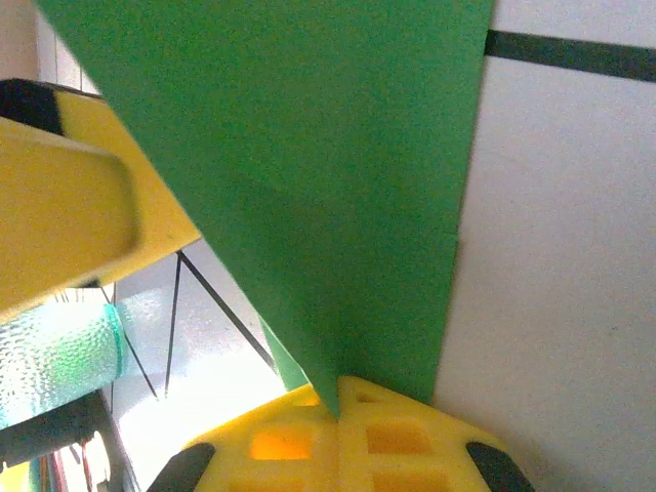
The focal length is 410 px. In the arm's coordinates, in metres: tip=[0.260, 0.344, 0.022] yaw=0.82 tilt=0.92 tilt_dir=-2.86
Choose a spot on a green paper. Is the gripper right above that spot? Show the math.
Green paper: at (305, 127)
Going straight down, the gripper lands at: (367, 388)
Error right in the image ≈ 0.014 m (measured in the arm's xy plane; from this camera angle, the point appears left of the landing spot)
Error up in the image ≈ 0.057 m
Image right, in the arm's axes = (cos(yaw), sin(yaw)) = (cos(0.82), sin(0.82)) = (0.682, 0.731)
Image up, in the arm's axes = (-sin(yaw), cos(yaw)) = (-0.731, 0.682)
Move = error right * image right + error up * image up = 0.014 * (0.682, 0.731) + 0.057 * (-0.731, 0.682) = (-0.032, 0.049) m
Goal = tip + move = (0.260, 0.344) + (-0.032, 0.049) = (0.228, 0.393) m
Length of the move = sqrt((-0.032)^2 + 0.049^2) = 0.059 m
Lined up (within 0.02 m)? 0.059 >= 0.02, so no
